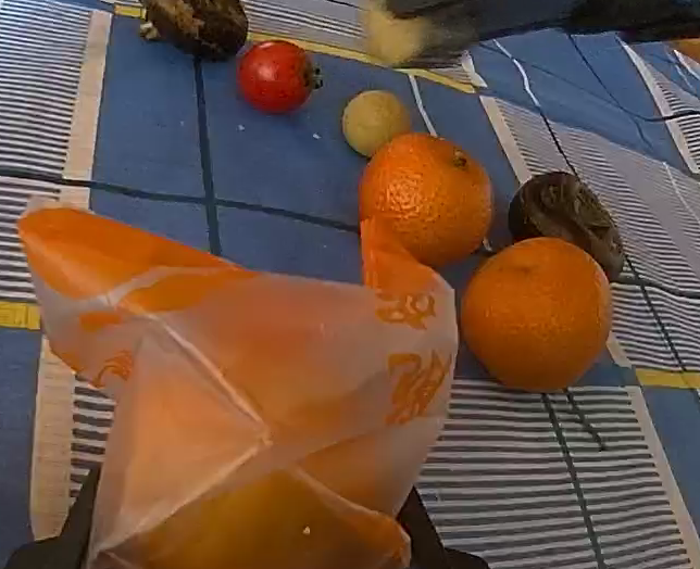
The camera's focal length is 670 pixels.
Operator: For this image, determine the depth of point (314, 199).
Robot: Point (314, 199) lies at roughly 20 centimeters from the camera.
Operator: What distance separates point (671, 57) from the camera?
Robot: Measured from the camera, point (671, 57) is 56 centimeters away.
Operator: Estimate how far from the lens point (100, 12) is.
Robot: The depth of point (100, 12) is 23 centimeters.
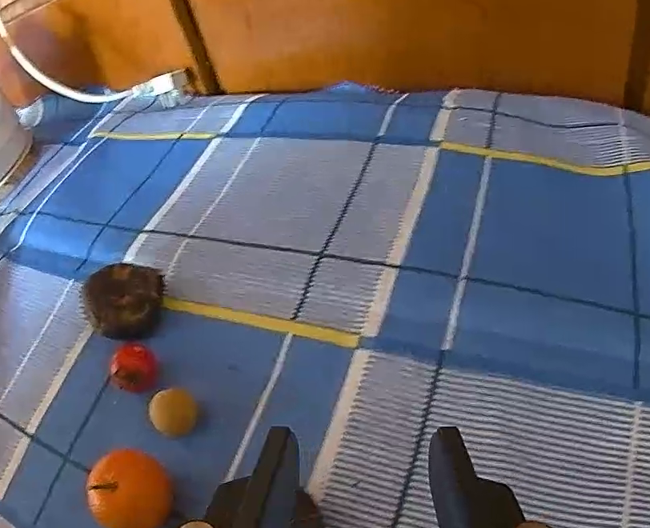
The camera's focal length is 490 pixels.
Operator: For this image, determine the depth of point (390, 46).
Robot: Point (390, 46) lies at roughly 38 centimeters from the camera.
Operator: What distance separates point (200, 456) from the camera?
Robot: Measured from the camera, point (200, 456) is 21 centimeters away.
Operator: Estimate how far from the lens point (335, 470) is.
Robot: The depth of point (335, 470) is 20 centimeters.
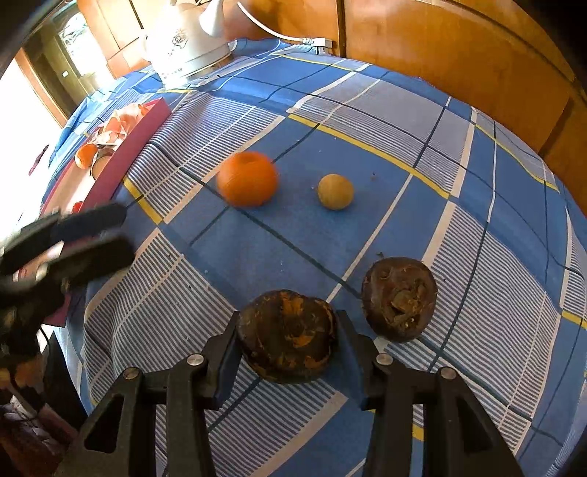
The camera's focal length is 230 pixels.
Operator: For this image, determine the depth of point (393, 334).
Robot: Point (393, 334) lies at roughly 10 centimeters from the camera.
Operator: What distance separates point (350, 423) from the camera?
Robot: Measured from the camera, point (350, 423) is 10 centimeters away.
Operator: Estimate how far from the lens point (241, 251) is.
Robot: The depth of point (241, 251) is 14 centimeters.
